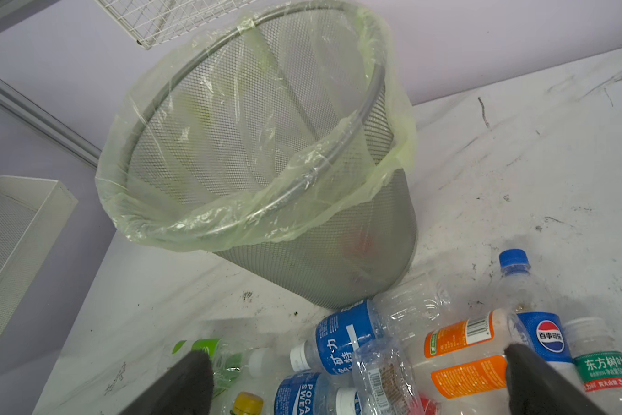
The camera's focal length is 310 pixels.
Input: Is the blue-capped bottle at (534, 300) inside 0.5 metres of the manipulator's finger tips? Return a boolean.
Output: true
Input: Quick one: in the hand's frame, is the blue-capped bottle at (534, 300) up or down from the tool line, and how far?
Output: 0.169 metres down
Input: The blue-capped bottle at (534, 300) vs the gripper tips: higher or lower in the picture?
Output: higher
